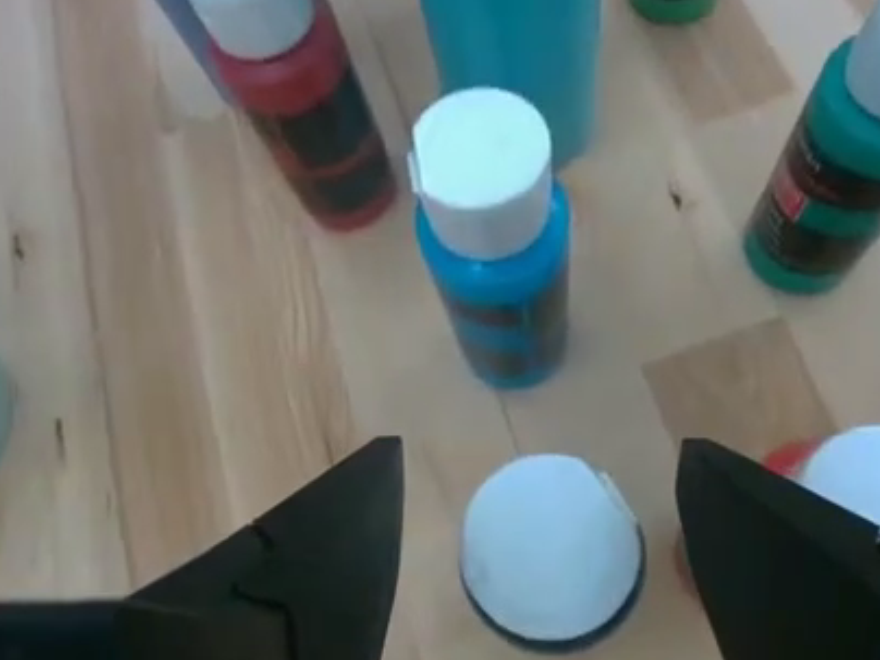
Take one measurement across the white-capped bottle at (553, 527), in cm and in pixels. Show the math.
Actual size ~ 3.1 cm
Edge pixels: (553, 454), (553, 652)
Size in the image = 652 - 454 = 198 px
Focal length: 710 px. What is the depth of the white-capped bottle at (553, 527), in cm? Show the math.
Distance from the camera = focal length * actual size / size in the image = 710 * 3.1 / 198 = 11.1 cm
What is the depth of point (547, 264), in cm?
15.3
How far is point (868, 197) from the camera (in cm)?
16.8
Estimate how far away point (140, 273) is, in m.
0.244
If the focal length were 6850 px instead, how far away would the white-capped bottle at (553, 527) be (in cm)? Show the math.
Distance from the camera = focal length * actual size / size in the image = 6850 * 3.1 / 198 = 107.2 cm
